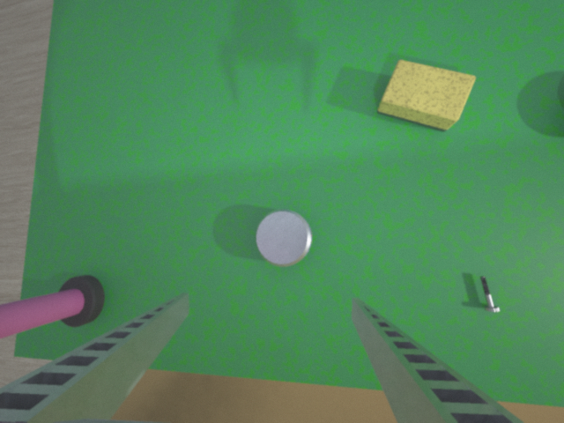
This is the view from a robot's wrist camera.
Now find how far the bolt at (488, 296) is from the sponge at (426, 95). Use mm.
They're about 280 millimeters apart.

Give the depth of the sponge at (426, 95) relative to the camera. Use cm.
30.5 centimeters or so.

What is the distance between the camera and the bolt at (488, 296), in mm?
It's about 285 millimeters away.

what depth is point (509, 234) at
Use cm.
Somewhere near 29.6 centimeters.

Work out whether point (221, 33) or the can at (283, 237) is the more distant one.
My answer is point (221, 33).

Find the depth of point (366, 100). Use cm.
35.7 centimeters, roughly.

